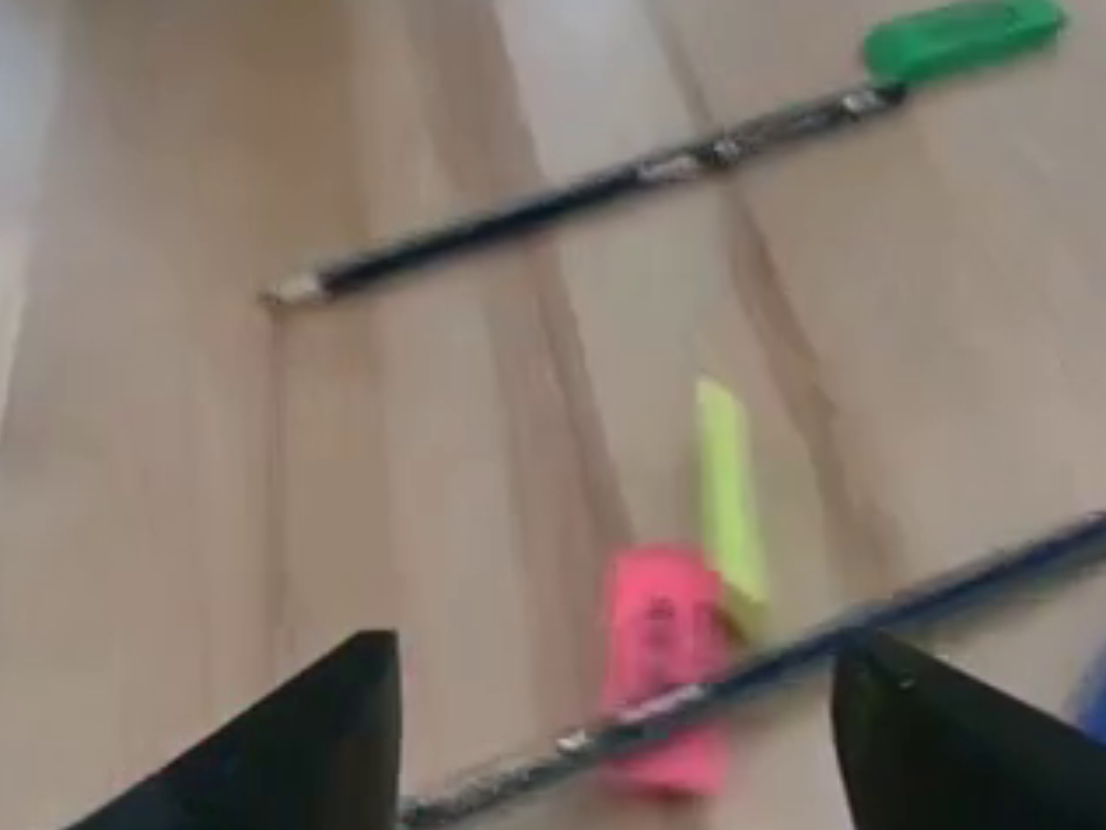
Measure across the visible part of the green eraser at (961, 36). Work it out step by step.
Physical size ≈ 5.1 cm
Edge pixels: (865, 64), (1060, 8)
Size in the image = sqrt((1060 - 865)^2 + (64 - 8)^2) = 203 px
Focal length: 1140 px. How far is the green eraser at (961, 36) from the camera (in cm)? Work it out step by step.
Distance = focal length * physical size / size in the image = 1140 * 5.1 / 203 = 28.6 cm
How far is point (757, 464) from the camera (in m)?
0.233
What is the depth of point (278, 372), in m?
0.272
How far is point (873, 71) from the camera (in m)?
0.300
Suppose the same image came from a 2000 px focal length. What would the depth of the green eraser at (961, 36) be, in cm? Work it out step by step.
Distance = focal length * physical size / size in the image = 2000 * 5.1 / 203 = 50.2 cm
